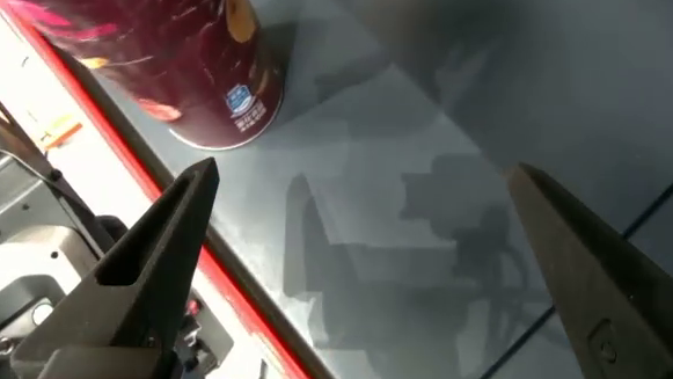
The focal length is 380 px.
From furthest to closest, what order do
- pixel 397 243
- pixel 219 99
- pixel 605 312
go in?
pixel 397 243, pixel 219 99, pixel 605 312

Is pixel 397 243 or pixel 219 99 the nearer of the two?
pixel 219 99

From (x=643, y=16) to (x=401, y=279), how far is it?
9.01 inches

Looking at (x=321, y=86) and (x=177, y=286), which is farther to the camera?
(x=321, y=86)

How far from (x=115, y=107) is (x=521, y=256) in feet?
0.780

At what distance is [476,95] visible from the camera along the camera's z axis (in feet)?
0.724

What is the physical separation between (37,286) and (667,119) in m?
0.477

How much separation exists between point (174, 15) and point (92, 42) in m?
0.022

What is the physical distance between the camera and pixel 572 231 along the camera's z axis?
88 mm

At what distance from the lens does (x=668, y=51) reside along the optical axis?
0.764 feet

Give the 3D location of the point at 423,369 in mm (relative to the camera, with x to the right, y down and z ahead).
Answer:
(44, 90, 190)

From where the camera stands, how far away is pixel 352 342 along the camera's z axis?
19.1 centimetres

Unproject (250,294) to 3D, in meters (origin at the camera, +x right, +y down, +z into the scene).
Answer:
(-0.044, 0.054, 0.195)

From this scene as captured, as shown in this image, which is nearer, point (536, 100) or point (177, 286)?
point (177, 286)

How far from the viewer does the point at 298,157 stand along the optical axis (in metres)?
0.209

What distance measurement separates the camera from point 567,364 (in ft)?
0.633

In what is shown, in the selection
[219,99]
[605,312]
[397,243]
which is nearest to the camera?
[605,312]

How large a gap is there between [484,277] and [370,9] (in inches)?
6.66

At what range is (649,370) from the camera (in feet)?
0.216

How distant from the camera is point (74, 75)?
0.212 meters

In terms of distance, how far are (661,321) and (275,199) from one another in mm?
165

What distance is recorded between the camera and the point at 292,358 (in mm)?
187

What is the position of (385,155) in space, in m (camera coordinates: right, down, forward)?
(0.027, -0.019, 0.211)
